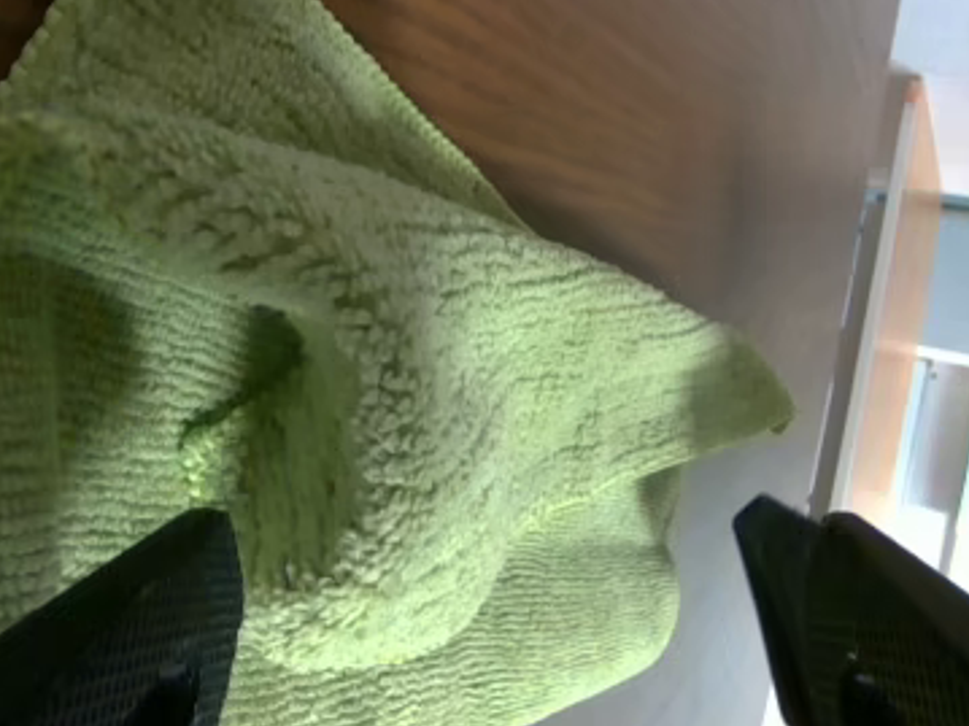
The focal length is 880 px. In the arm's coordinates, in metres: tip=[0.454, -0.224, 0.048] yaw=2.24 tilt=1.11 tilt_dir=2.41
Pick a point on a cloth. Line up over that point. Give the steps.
Cloth: at (246, 174)
Going straight down, the gripper lands at: (332, 497)
Gap right in the picture ≈ -0.003 m
Gap up in the picture ≈ 0.039 m
Picture right, in the arm's axes = (cos(yaw), sin(yaw)) = (cos(2.24), sin(2.24)) = (-0.620, 0.784)
Picture up, in the arm's axes = (-sin(yaw), cos(yaw)) = (-0.784, -0.620)
Move = gap right × picture right + gap up × picture up = -0.003 × (-0.620, 0.784) + 0.039 × (-0.784, -0.620) = (-0.029, -0.027) m
Goal = tip + move = (0.454, -0.224) + (-0.029, -0.027) = (0.425, -0.251) m
Length of the move = √((-0.029)² + (-0.027)²) = 0.040 m
Lined up to begin with (within 0.02 m)? 0.040 ≥ 0.02, so no
